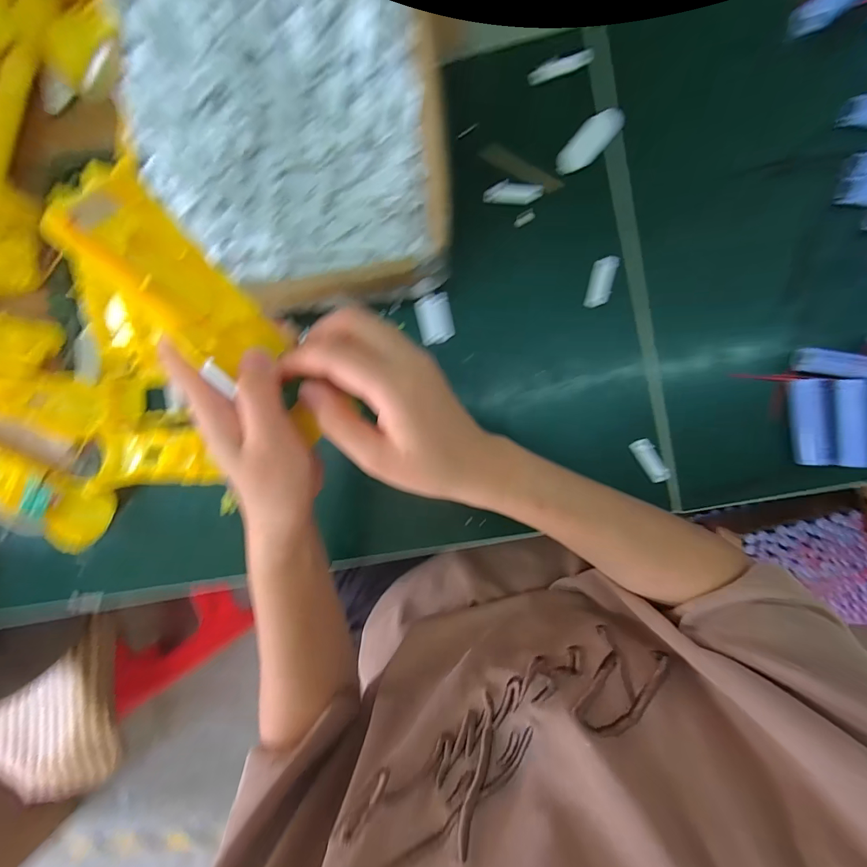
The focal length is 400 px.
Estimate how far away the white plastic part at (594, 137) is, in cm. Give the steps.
Edge pixels: (617, 108), (561, 175)
True size ~ 6.9 cm
Size in pixels = sqrt((617 - 561)**2 + (175 - 108)**2) = 87 px
Distance = focal length * true size / size in pixels = 400 * 6.9 / 87 = 31.7 cm
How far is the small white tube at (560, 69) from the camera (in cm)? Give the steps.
Edge pixels: (527, 78), (593, 55)
True size ~ 5.6 cm
Size in pixels = sqrt((593 - 527)**2 + (78 - 55)**2) = 70 px
Distance = focal length * true size / size in pixels = 400 * 5.6 / 70 = 32.0 cm
